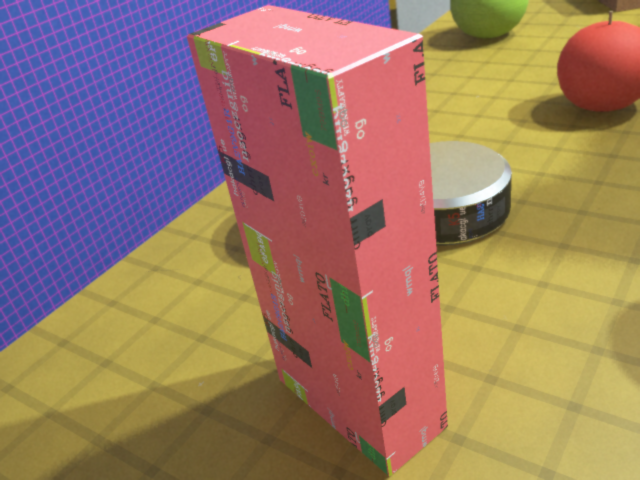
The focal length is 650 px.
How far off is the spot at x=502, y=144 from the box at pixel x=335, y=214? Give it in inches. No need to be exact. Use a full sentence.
Measured in 3D, the distance from the box at pixel x=335, y=214 to the spot at x=502, y=144 is 13 inches.

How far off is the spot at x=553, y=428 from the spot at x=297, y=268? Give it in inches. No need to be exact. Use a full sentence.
Measured in 3D, the distance from the spot at x=297, y=268 to the spot at x=553, y=428 is 5 inches.

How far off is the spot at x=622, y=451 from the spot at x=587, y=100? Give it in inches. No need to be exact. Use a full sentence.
Measured in 3D, the distance from the spot at x=587, y=100 to the spot at x=622, y=451 is 13 inches.

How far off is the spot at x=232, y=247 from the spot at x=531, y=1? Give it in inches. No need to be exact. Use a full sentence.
Measured in 3D, the distance from the spot at x=531, y=1 to the spot at x=232, y=247 is 22 inches.

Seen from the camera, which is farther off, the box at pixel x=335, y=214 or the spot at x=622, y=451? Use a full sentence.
Comparing the box at pixel x=335, y=214 with the spot at x=622, y=451, the object at greater depth is the spot at x=622, y=451.

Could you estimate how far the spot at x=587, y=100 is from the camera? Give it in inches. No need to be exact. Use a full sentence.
In this image, the depth of the spot at x=587, y=100 is roughly 20 inches.

